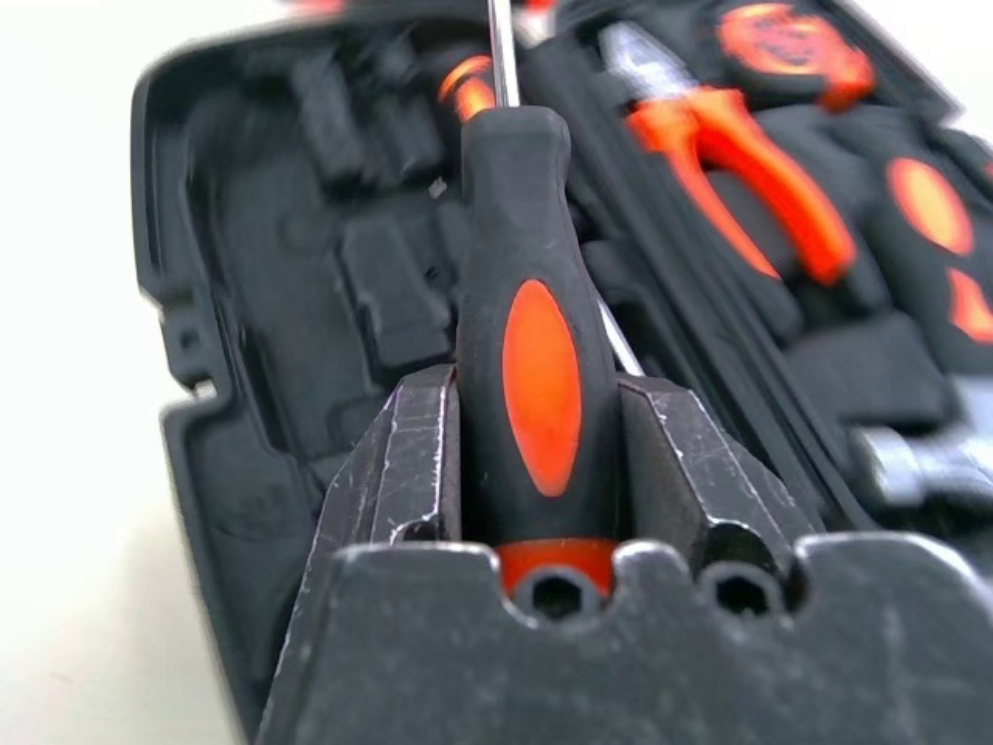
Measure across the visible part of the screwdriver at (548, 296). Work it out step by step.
Physical size ≈ 1.9 cm
Endpoints: (463, 298), (596, 296)
Size in pixels = √((596 − 463)² + (298 − 296)²) = 133 px
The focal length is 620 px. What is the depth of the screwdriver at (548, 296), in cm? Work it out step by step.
Distance = focal length × physical size ÷ size in pixels = 620 × 1.9 ÷ 133 = 8.9 cm
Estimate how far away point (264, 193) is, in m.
0.204
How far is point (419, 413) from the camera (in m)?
0.076
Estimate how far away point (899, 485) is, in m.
0.163
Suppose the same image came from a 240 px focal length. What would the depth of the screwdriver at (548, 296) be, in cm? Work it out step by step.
Distance = focal length × physical size ÷ size in pixels = 240 × 1.9 ÷ 133 = 3.4 cm
